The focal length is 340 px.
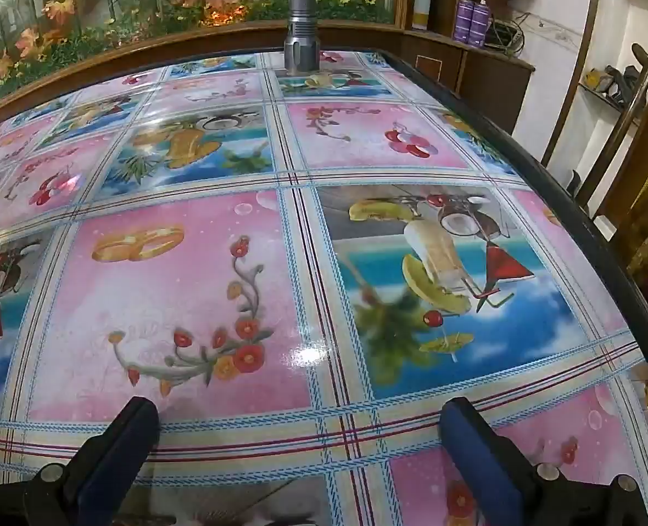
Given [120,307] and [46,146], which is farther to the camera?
[46,146]

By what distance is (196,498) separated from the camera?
8.4 centimetres

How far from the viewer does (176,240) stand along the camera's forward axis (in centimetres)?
16.4

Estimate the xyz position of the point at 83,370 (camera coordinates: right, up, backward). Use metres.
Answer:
(-0.101, -0.043, -0.110)

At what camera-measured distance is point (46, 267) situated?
14.7 cm

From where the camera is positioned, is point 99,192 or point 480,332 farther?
point 99,192

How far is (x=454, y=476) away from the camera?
0.309 feet

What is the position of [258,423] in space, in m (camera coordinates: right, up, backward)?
(-0.022, -0.055, -0.105)

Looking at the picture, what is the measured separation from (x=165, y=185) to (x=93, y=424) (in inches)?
6.08

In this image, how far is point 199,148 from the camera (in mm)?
235

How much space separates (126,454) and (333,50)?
1.901 ft

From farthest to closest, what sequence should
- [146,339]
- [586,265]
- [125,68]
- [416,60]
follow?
[416,60] > [125,68] > [586,265] > [146,339]

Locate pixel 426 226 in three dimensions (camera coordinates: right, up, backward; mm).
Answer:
(57, 21, -183)

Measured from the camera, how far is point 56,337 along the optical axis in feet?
0.391

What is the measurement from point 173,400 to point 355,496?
0.241ft

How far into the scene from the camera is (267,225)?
17.5cm

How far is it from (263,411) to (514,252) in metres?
0.161

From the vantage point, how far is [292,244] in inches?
6.54

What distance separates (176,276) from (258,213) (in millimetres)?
58

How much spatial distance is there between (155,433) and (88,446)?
0.106 feet

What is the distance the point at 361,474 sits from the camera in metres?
0.095

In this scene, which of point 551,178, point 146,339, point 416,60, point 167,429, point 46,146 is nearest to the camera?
point 167,429

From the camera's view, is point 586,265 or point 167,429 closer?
point 167,429
